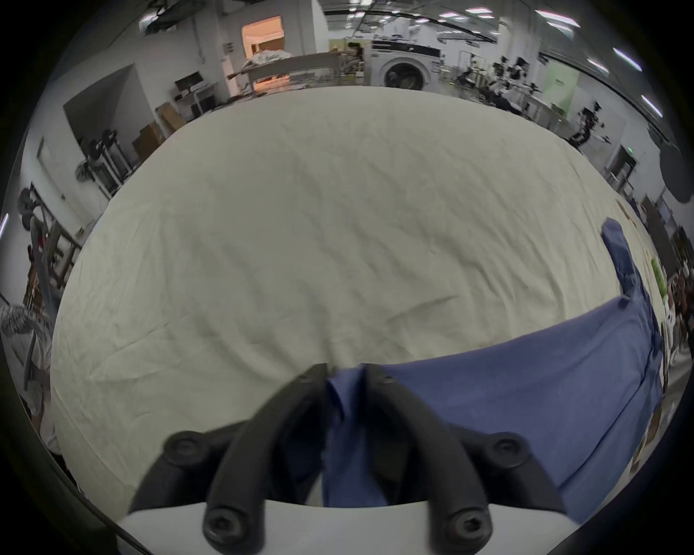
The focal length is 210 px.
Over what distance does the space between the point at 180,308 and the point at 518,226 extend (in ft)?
1.083

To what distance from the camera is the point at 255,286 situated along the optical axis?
0.146 meters

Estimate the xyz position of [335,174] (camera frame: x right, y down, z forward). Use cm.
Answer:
(-1.3, -10.7, 19.5)

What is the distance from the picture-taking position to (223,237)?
0.160m

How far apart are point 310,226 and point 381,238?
0.195 ft

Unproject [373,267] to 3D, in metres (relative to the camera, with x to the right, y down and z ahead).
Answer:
(0.019, -0.008, 0.154)

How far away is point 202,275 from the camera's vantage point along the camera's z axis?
14.6 cm

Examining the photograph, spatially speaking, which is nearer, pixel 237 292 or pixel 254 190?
pixel 237 292

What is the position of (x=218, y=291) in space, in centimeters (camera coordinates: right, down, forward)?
(-10.3, 1.1, 14.2)

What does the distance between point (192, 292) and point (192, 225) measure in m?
0.082

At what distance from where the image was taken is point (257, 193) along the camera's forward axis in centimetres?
18.7

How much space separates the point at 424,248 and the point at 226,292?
16.5 centimetres

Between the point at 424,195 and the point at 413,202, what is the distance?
0.056ft

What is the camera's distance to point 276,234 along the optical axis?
0.528ft

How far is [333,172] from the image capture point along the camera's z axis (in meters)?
0.197

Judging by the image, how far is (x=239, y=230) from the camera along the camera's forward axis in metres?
0.163

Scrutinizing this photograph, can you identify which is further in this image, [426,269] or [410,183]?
[410,183]

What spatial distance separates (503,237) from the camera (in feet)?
0.529

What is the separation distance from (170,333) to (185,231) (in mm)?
106

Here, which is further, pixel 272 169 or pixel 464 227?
pixel 272 169

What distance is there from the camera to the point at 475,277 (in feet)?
0.505
